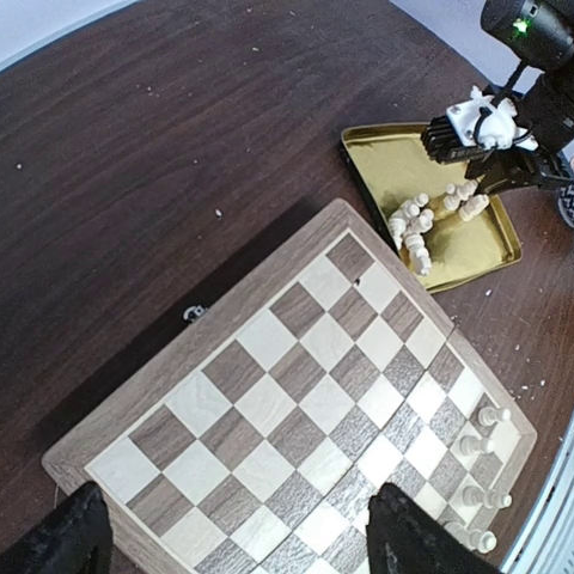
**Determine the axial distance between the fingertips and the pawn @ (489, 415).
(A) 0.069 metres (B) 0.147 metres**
(B) 0.147 metres

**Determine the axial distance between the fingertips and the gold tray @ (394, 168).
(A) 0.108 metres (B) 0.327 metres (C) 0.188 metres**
(B) 0.327 metres

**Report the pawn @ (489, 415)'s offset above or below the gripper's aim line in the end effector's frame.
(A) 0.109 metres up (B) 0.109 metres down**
(B) 0.109 metres down

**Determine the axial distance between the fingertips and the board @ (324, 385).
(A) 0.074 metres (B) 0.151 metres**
(B) 0.151 metres

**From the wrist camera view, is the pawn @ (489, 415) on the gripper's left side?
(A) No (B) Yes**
(A) No

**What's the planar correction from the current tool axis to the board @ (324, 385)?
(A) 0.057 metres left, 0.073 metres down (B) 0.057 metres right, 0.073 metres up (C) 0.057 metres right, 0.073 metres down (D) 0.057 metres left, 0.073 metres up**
(C) 0.057 metres right, 0.073 metres down

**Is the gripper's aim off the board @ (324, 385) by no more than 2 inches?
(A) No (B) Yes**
(A) No

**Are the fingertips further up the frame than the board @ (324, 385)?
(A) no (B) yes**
(A) no

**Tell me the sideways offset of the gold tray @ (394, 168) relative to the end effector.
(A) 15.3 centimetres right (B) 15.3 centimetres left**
(A) 15.3 centimetres right

